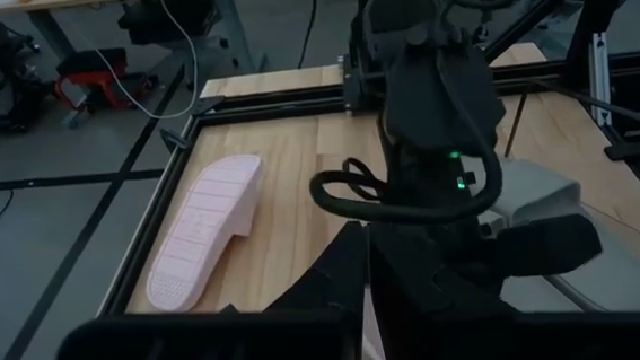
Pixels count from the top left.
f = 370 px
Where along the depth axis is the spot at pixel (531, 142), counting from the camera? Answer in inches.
23.3
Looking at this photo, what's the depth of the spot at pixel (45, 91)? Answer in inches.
109.2
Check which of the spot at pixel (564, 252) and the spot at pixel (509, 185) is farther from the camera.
spot at pixel (509, 185)
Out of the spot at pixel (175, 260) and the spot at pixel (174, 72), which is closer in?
spot at pixel (175, 260)
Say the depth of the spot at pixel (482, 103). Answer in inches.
8.0
